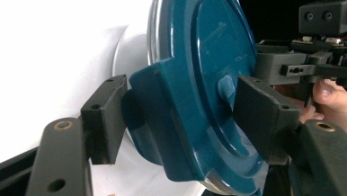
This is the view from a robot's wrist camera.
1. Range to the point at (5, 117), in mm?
Looks like 87mm.
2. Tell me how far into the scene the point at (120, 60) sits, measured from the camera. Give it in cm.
Close to 14.5cm.
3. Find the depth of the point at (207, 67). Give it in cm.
About 9.6cm from the camera.
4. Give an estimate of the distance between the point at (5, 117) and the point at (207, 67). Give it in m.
Roughly 0.097m.
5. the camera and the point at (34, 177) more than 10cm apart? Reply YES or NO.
NO.
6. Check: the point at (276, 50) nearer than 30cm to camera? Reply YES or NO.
YES.
